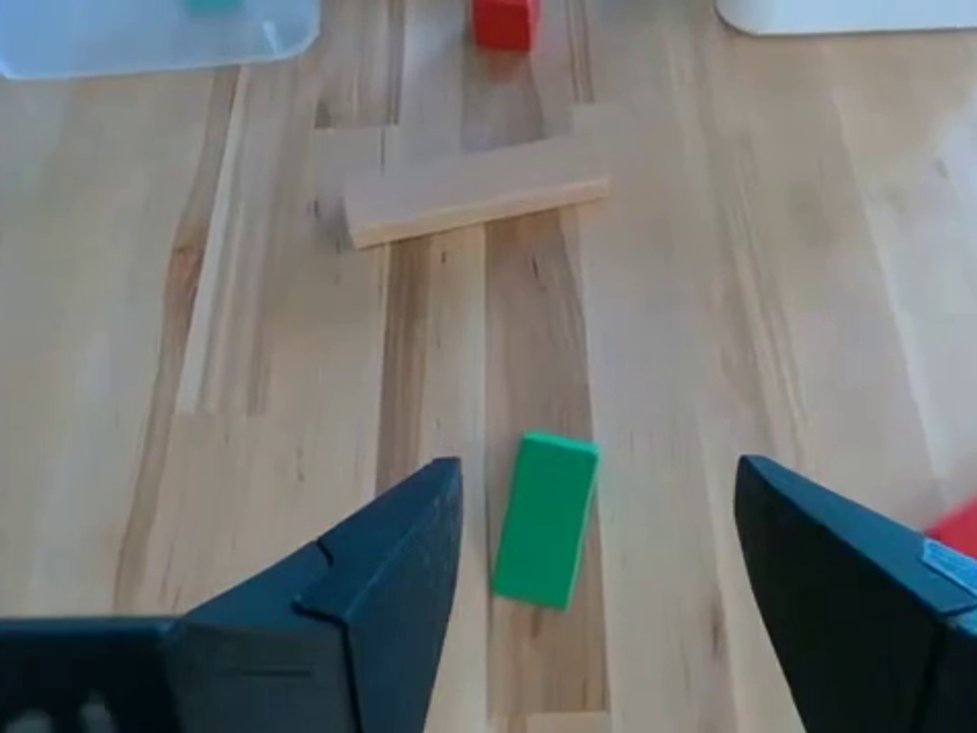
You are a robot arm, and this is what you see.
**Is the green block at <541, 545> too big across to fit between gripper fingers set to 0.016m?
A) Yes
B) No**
A) Yes

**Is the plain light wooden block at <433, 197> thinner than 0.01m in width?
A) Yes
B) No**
B) No

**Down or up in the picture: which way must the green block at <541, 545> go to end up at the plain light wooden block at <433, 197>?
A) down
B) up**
B) up

